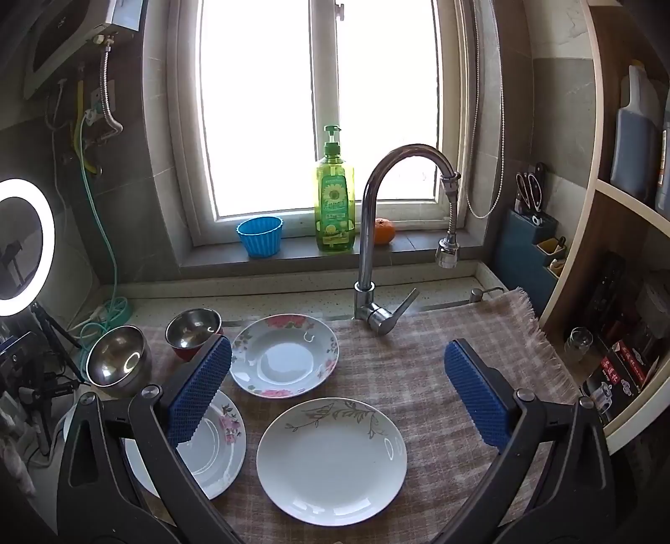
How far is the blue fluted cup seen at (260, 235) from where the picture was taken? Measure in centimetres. 55.2 cm.
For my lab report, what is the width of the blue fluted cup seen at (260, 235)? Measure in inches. Probably around 3.9 in.
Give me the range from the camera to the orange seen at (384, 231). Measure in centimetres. Looks like 59.9 cm.
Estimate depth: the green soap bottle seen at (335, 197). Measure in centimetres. Approximately 53.3 cm.
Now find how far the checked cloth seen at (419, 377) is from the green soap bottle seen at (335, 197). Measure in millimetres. Looks like 385 mm.
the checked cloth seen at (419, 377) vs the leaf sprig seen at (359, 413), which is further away The farther one is the checked cloth.
